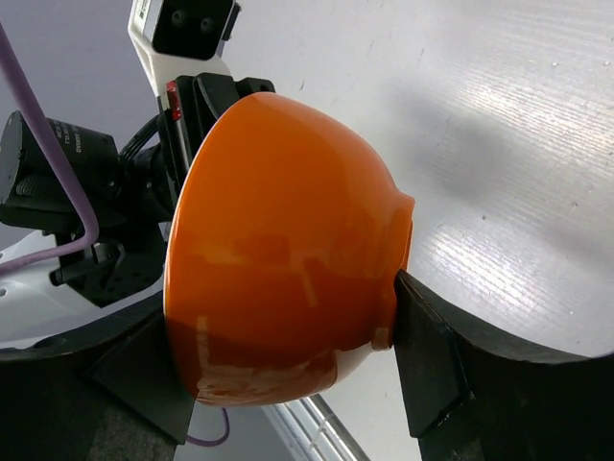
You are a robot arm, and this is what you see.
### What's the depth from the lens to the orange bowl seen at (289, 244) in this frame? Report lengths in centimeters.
The depth is 9.8 cm.

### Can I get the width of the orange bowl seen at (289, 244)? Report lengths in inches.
My estimate is 2.6 in.

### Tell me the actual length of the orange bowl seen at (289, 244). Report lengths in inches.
My estimate is 3.7 in.

